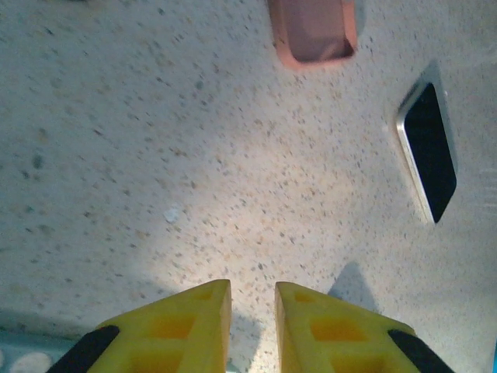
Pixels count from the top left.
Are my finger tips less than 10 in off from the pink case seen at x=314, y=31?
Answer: Yes.
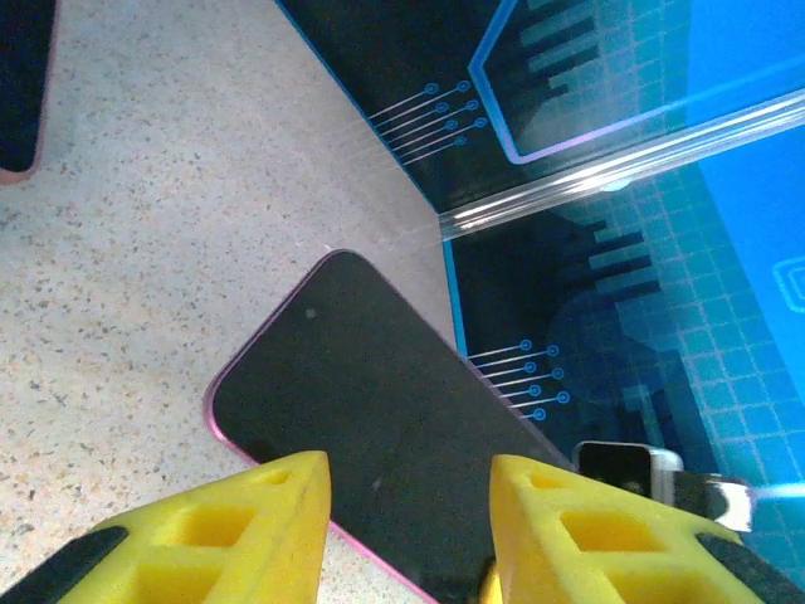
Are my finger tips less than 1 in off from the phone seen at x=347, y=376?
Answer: No.
